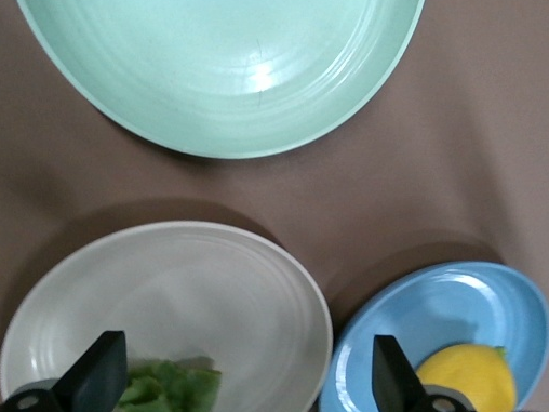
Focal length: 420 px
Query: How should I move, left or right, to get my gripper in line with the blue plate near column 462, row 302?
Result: Right, no doubt.
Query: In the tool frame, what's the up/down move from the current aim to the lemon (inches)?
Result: It's 3.1 in down.
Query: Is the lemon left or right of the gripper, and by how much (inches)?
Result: 6.2 in right, roughly.
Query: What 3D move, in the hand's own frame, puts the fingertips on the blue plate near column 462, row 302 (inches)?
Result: The gripper should go 6.1 in right, 1.4 in down and 6.3 in forward.
